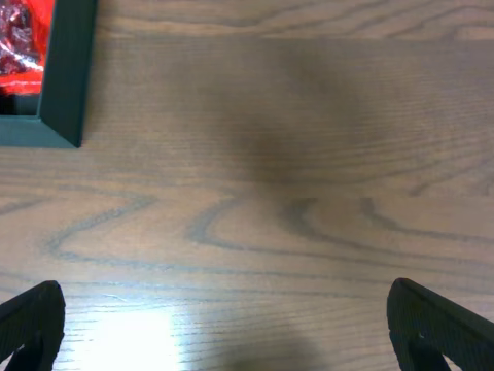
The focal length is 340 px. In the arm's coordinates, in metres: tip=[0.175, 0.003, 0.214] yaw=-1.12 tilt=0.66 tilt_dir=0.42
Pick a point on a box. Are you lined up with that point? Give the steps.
Box: pixel (45, 123)
Where the gripper would land if it went straight down: (213, 276)
Error right in the image ≈ -0.134 m
Error up in the image ≈ 0.117 m
Image right, in the arm's axes = (cos(yaw), sin(yaw)) = (cos(-1.12), sin(-1.12)) = (0.436, -0.900)
Image up, in the arm's axes = (-sin(yaw), cos(yaw)) = (0.900, 0.436)
Move = error right × image right + error up × image up = -0.134 × (0.436, -0.900) + 0.117 × (0.900, 0.436) = (0.047, 0.172) m
Goal = tip + move = (0.175, 0.003) + (0.047, 0.172) = (0.222, 0.175) m
Length of the move = √(0.047² + 0.172²) = 0.178 m
Lined up (within 0.02 m)? 0.178 ≥ 0.02, so no
